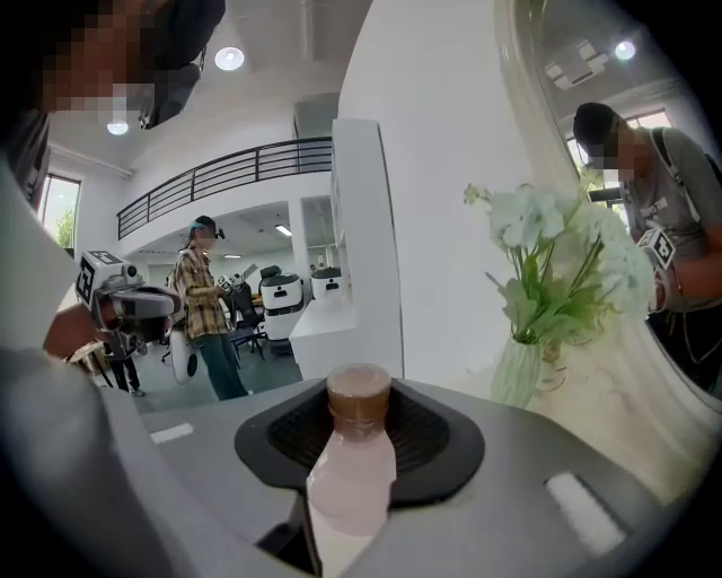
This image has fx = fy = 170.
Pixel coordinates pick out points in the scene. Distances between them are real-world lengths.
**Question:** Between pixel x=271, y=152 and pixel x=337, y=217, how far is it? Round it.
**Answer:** 3.1 meters

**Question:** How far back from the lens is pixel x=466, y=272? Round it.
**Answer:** 0.4 meters

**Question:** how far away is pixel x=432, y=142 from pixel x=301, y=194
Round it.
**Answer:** 3.1 meters

